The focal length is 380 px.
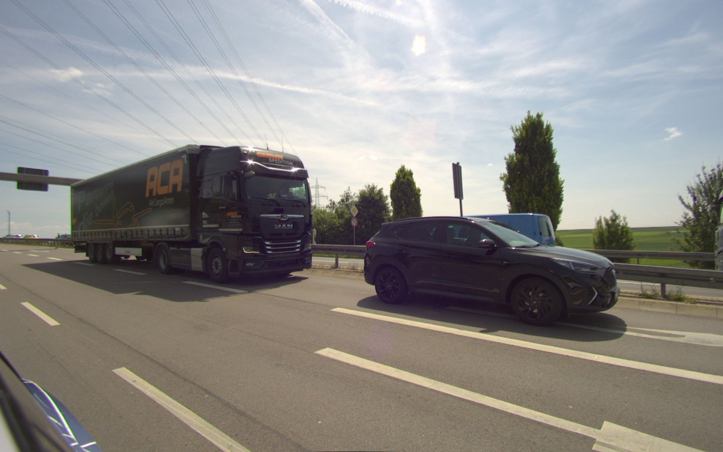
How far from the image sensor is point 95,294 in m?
9.06

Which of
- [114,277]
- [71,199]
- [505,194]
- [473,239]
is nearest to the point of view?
[473,239]

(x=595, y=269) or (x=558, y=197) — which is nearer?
(x=595, y=269)

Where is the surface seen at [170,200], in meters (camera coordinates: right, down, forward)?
(-6.01, -0.77, 12.14)

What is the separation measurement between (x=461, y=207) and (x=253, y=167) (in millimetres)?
5518

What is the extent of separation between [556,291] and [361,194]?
159 feet

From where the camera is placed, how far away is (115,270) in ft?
49.5

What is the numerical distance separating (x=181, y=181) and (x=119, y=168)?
207 inches

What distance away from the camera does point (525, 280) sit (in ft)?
18.7

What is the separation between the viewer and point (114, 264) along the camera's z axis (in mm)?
16444

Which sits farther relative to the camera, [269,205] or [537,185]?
[537,185]

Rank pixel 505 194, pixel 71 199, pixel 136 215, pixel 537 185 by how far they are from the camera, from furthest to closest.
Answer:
pixel 505 194
pixel 537 185
pixel 71 199
pixel 136 215

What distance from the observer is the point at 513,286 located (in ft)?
19.2

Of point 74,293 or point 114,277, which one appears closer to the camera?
point 74,293

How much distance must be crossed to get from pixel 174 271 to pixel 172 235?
143cm

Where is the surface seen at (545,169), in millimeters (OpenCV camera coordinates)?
(11667, -3310, 23101)

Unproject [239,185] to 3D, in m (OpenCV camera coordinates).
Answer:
(-3.00, -0.97, 9.68)

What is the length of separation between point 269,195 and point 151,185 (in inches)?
184

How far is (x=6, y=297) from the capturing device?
29.3ft

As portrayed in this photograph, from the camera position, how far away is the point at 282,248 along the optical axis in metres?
10.4

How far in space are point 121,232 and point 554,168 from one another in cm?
2325

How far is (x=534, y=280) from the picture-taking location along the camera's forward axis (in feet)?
18.6

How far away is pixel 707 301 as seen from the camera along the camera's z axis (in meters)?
6.37
